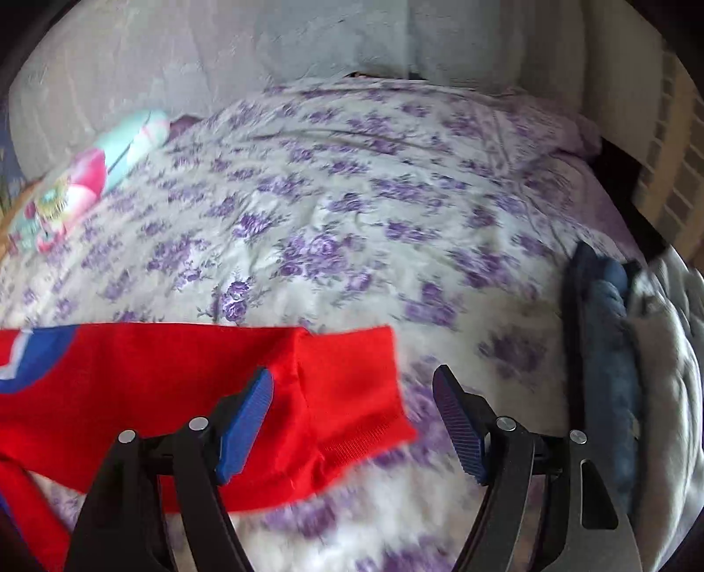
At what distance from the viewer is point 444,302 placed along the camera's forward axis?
8.18 inches

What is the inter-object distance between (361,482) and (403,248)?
196 mm

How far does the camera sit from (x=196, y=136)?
0.449m

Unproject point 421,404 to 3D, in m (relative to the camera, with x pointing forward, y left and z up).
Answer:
(0.156, -0.041, -0.064)

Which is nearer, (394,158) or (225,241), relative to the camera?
(225,241)

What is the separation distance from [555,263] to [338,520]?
0.321m

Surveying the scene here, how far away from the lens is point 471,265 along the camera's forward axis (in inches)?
9.33

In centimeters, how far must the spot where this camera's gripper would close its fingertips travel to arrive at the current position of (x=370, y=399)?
2.8

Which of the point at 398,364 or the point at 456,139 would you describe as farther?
the point at 456,139

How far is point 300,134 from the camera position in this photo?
388 millimetres

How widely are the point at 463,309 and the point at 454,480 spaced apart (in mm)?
129

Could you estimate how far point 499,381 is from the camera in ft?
0.537

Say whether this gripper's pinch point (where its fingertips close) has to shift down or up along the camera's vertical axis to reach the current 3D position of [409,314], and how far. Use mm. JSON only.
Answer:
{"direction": "up", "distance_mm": 26}

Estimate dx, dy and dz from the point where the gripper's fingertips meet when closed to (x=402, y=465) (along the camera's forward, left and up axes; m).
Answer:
(0.002, -0.026, -0.057)

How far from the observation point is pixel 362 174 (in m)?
0.338

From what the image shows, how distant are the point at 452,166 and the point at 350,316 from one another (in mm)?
320

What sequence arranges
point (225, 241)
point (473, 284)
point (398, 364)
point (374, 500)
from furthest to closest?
1. point (225, 241)
2. point (473, 284)
3. point (398, 364)
4. point (374, 500)

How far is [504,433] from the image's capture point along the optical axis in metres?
0.066

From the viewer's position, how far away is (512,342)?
18.4cm

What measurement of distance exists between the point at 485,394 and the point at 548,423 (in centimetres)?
5.7

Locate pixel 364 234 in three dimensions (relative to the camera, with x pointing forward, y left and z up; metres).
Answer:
(0.257, -0.009, 0.062)

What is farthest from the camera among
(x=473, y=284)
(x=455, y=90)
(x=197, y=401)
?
(x=455, y=90)

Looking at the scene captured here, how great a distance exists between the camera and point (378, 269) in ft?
0.749

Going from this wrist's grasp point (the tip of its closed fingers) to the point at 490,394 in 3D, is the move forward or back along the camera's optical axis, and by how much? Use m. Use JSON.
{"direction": "forward", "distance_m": 0.028}

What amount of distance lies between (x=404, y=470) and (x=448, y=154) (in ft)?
1.409

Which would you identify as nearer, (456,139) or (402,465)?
(402,465)

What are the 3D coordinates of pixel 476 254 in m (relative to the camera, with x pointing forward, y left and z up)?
(0.247, -0.119, 0.044)
